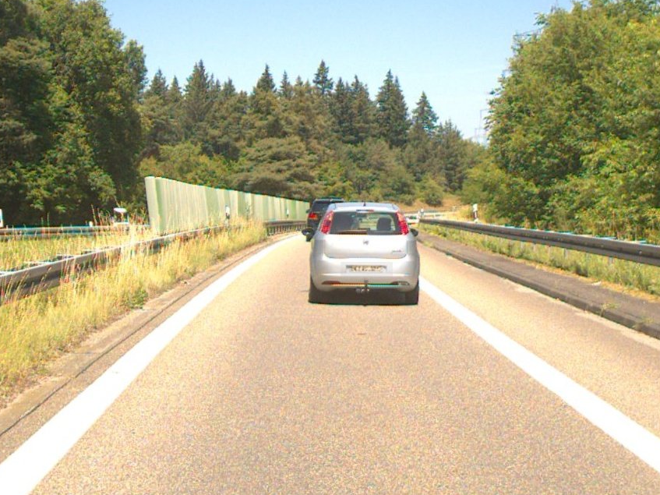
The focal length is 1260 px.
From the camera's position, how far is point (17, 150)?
7097 cm

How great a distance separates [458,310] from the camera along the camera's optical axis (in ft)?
59.2

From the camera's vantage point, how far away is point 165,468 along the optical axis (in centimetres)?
723

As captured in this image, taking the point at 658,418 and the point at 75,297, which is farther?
the point at 75,297

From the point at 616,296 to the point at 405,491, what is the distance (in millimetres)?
12869

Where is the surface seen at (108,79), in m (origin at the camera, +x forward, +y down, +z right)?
(72.55, -9.30, -12.85)

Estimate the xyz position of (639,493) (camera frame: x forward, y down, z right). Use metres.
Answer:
(6.87, 1.26, 1.67)

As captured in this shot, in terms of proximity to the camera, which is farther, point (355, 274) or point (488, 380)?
point (355, 274)

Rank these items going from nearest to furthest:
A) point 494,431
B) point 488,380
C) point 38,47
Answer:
point 494,431
point 488,380
point 38,47

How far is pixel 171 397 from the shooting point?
977 cm

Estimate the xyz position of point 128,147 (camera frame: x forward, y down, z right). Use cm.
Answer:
(7583, -575, -1220)

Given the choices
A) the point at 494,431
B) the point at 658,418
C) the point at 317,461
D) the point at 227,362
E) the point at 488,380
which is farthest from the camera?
the point at 227,362

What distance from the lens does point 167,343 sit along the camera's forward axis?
44.0 feet

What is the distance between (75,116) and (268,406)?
6499 centimetres

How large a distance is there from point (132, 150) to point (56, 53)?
7.30 meters

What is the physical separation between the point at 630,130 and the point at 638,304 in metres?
22.2

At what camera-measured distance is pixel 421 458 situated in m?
7.64

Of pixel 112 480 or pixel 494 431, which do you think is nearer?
pixel 112 480

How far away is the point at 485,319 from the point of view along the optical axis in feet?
54.4

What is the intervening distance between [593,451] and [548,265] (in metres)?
19.1

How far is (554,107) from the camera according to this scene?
173ft

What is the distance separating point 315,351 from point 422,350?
1.25 m

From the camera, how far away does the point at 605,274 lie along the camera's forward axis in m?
21.9
